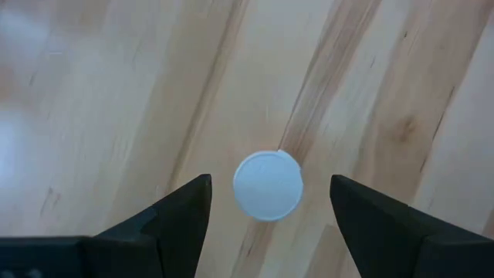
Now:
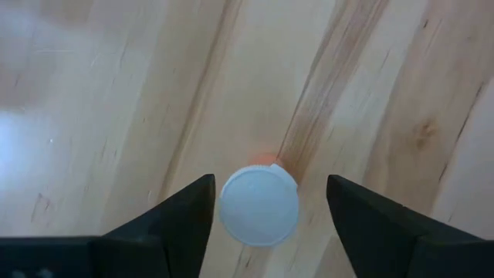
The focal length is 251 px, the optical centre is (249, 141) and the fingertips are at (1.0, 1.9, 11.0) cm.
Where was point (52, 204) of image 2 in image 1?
[61, 199]
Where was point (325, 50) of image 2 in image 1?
[319, 56]
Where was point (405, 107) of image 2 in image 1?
[390, 107]
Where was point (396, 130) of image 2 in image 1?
[382, 127]
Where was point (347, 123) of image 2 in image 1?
[339, 121]
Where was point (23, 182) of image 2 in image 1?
[32, 179]
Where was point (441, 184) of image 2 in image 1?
[422, 175]
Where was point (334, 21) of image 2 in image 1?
[327, 31]
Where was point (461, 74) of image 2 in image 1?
[436, 78]
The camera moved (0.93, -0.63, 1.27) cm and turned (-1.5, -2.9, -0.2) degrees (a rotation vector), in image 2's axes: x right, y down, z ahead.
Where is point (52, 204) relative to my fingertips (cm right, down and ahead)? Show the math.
Match in image 1: (61, 199)
Lens distortion: small
Without the rotation = (61, 199) rotated by (1.5, 2.9, 0.2) degrees = (81, 190)
Shift in x = 81 - 52 = 29 px
Pixels from centre = 81 - 249 = -168 px
Depth = (focal length · move right - pixels from centre · move ahead) / shift = (251 · 0.93 - (-168) · 1.27) / 29 = (233.43 - (-213.36)) / 29 = 446.79 / 29 = 15.4 cm
Right of the camera ≈ -12.3 cm
Down from the camera ≈ 3.9 cm
Offset = (right, down, depth) - fingertips = (-12.3, 3.9, 15.4) - (1.0, 1.9, 11.0) = (-13.3, 2.0, 4.4) cm
Is that point where the fingertips would close? no
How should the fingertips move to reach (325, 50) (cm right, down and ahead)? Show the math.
Match in image 1: (319, 56)
Lens distortion: small
Without the rotation = (319, 56) rotated by (1.5, 2.9, 0.2) degrees = (334, 47)
Shift in x = 334 - 325 = 9 px, too small to triangulate
Depth ≈ 13.3 cm
Right of the camera = (x - centre x) · depth / focal length = (325 - 249) · 13.3 / 251 = 4.0 cm
Down from the camera = (y - centre y) · depth / focal length = (50 - 141) · 13.3 / 251 = -4.8 cm
Offset = (right, down, depth) - fingertips = (4.0, -4.8, 13.3) - (1.0, 1.9, 11.0) = (3.0, -6.7, 2.3) cm
Is that point where the fingertips would close? no
